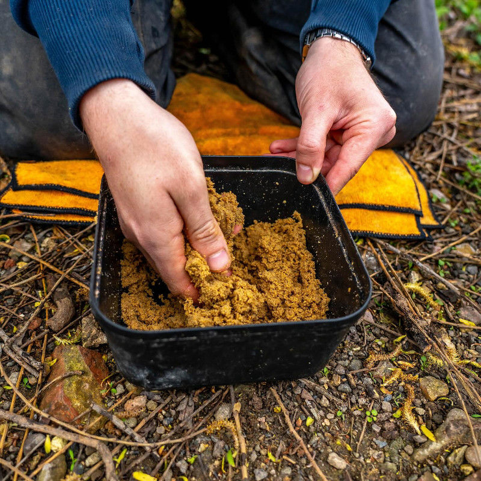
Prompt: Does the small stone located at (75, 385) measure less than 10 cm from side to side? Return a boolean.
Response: True

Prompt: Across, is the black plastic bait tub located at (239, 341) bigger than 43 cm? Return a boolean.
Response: False

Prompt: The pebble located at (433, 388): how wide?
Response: 2.4 cm

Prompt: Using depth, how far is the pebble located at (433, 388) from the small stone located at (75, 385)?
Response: 26.8 cm

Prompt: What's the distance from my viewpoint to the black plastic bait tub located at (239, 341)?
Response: 39.9 cm

